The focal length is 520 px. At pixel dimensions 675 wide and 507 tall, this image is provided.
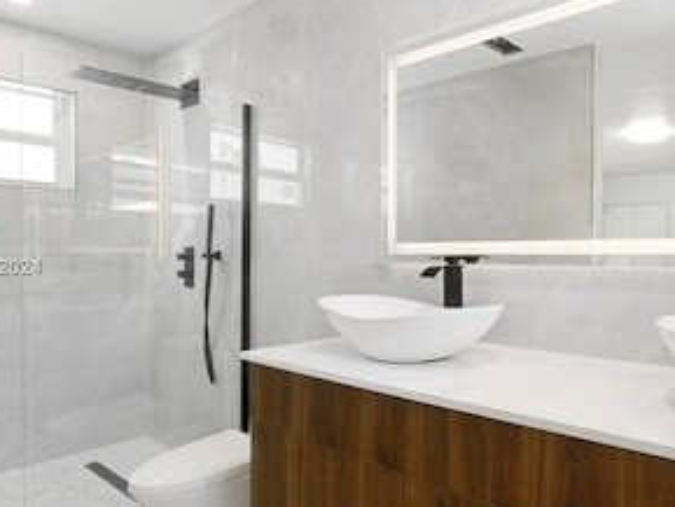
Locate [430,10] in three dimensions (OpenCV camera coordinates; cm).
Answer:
(36, -86, 187)

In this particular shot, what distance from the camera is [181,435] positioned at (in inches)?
113

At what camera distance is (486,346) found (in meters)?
1.59

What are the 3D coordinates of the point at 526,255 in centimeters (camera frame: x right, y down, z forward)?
(60, 1, 153)

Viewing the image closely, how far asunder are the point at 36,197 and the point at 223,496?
155cm

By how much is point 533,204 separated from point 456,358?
0.52 metres

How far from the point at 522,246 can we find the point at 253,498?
1105 millimetres

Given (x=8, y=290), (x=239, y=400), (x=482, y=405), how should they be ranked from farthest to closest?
1. (x=8, y=290)
2. (x=239, y=400)
3. (x=482, y=405)

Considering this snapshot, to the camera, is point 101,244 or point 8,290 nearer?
point 101,244

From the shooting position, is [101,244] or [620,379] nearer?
[620,379]

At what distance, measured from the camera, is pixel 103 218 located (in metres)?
2.73

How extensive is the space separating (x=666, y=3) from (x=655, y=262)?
0.67m

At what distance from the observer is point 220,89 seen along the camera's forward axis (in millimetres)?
3099

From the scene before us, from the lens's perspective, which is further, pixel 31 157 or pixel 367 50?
pixel 31 157

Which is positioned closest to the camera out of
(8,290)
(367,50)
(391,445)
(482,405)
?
(482,405)

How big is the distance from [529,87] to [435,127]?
0.39m

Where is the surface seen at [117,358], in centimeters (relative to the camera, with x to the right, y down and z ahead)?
(-101, 54, 310)

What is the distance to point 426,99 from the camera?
6.15 ft

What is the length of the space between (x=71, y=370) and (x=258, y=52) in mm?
1737

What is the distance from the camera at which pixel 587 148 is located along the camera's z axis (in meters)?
1.36

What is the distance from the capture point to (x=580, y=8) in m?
1.37

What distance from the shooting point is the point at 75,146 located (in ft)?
8.59

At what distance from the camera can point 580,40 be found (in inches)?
54.2
